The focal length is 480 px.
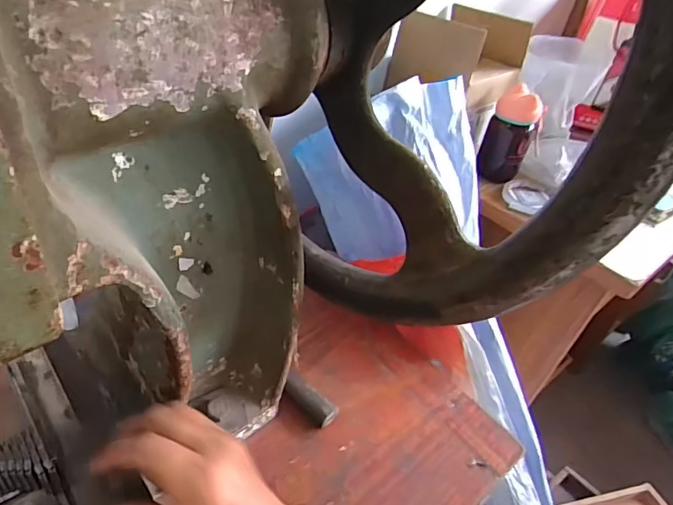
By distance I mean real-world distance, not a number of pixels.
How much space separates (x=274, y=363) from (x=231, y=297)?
7.0 centimetres

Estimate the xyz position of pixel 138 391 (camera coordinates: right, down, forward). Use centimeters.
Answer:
(-14.9, 10.5, 34.2)

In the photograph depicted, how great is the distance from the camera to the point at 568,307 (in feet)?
2.613

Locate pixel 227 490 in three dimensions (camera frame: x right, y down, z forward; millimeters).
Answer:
(-57, 123, 241)

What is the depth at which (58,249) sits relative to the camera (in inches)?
7.46

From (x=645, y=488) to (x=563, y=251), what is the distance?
1059 millimetres

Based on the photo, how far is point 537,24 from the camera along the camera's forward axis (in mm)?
1120

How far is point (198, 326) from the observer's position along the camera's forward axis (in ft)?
1.246

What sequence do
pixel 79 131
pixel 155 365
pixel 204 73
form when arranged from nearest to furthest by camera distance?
1. pixel 79 131
2. pixel 204 73
3. pixel 155 365

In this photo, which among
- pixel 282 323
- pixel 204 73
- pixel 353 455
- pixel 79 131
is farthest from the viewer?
pixel 353 455

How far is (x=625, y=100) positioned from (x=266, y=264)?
25.1 cm

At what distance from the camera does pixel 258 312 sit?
1.306 feet

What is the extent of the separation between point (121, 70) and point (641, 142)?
21.1 cm

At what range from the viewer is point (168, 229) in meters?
0.302

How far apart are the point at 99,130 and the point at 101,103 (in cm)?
1.4

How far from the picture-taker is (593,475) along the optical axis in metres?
1.549

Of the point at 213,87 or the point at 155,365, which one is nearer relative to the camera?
the point at 213,87

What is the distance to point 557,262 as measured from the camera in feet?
0.785

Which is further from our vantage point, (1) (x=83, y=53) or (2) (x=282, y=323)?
(2) (x=282, y=323)

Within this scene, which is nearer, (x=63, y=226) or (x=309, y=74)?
(x=63, y=226)

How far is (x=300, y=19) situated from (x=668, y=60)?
15.9 centimetres

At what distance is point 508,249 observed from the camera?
10.33 inches

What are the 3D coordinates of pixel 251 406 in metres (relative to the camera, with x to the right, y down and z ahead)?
(-0.076, 0.136, 0.415)
